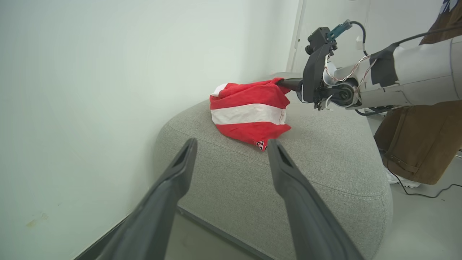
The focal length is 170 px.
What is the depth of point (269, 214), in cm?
34.0
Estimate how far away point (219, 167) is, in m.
0.36
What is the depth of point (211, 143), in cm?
37.9
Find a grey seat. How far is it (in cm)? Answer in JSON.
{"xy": [325, 162], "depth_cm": 33.1}
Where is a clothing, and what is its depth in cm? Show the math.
Location: (249, 108)
Edges: (212, 120), (285, 112)
Apparent size = √((285 − 212)² + (120 − 112)²) = 73 px
Real size ≈ 16.2 cm
Depth = focal length × real size ÷ apparent size = 170 × 16.2 ÷ 73 = 37.7 cm
